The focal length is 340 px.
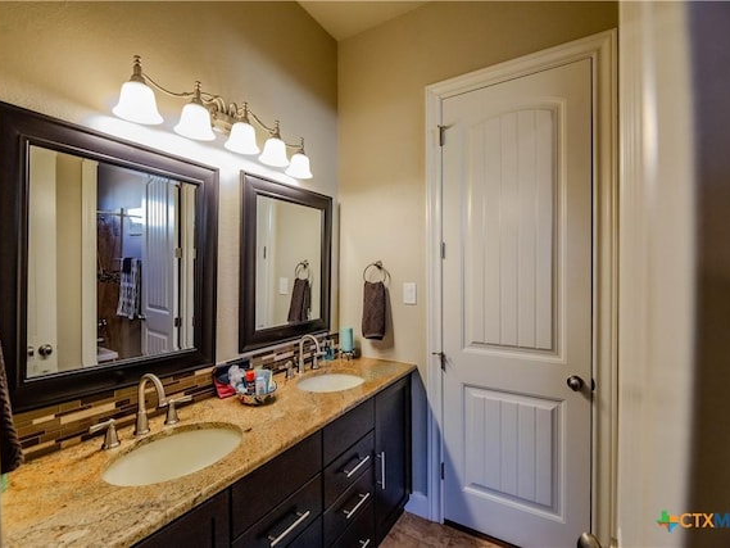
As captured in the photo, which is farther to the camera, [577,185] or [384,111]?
[384,111]

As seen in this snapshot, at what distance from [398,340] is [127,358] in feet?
4.30

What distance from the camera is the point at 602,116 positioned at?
144 cm

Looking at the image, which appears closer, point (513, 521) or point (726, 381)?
point (726, 381)

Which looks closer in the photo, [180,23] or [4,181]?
[4,181]

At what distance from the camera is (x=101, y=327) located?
106cm

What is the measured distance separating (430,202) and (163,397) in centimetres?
148

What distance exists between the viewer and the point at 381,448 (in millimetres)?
1590

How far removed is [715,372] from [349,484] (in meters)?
1.33

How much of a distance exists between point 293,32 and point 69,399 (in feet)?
6.48

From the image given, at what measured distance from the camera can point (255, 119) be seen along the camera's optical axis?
162 centimetres

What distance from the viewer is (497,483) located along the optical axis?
1686 mm

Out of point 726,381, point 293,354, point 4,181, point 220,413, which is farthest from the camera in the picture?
point 293,354

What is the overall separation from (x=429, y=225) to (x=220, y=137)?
3.60 ft

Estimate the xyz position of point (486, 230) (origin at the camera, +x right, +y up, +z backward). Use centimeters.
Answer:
(60, 22, -169)

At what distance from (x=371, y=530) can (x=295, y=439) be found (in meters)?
0.81

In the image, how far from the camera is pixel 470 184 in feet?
5.69

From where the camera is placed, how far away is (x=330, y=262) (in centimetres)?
209

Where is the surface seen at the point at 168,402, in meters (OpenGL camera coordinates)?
(-0.68, -0.45, -1.15)

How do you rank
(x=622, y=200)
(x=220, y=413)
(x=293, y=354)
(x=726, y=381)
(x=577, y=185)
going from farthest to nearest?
1. (x=293, y=354)
2. (x=577, y=185)
3. (x=220, y=413)
4. (x=622, y=200)
5. (x=726, y=381)

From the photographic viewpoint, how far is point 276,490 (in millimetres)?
976

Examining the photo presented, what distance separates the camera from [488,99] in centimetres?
170

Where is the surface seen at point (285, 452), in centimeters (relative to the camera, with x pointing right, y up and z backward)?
(-24, -54, -101)
